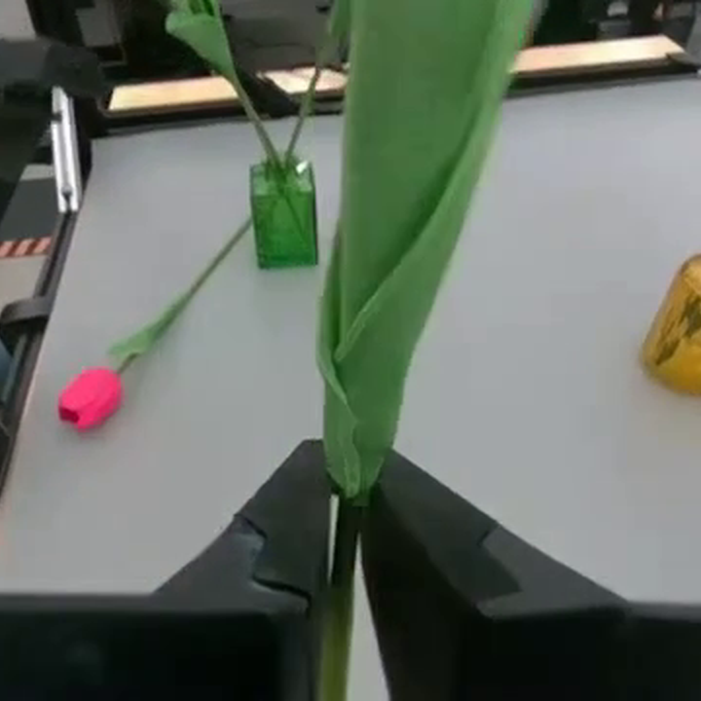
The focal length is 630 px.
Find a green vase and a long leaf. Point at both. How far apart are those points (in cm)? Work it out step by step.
Green vase: at (281, 185), depth ~ 49.4 cm
Long leaf: at (433, 55), depth ~ 6.1 cm
Difference across the image ~ 10.5 cm
Depth difference = 49.4 - 6.1 = 43.3 cm
Straight-line distance = sqrt(difference across the image**2 + depth difference**2) = sqrt(10.5**2 + 43.3**2) = 44.6 cm
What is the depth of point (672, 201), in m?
0.56
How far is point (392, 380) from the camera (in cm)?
8.1
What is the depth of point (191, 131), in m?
0.72
